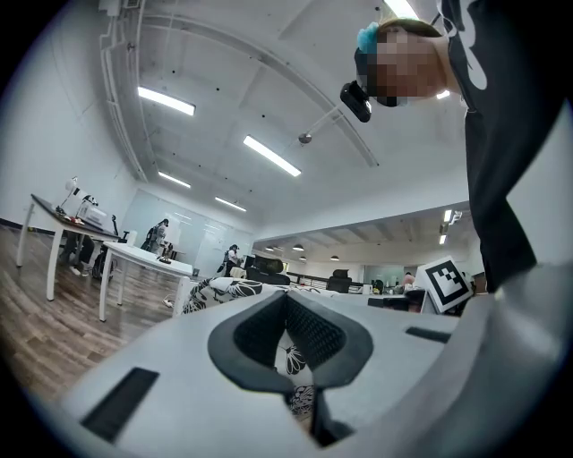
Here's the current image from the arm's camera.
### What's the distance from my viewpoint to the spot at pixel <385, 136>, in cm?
188.3 centimetres

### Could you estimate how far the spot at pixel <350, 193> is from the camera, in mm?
2909 millimetres

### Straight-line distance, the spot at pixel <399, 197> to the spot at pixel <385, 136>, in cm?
116.9 centimetres

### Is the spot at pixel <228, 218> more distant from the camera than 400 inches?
no

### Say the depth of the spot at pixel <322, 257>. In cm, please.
670.3 centimetres

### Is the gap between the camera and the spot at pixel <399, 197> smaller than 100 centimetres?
no

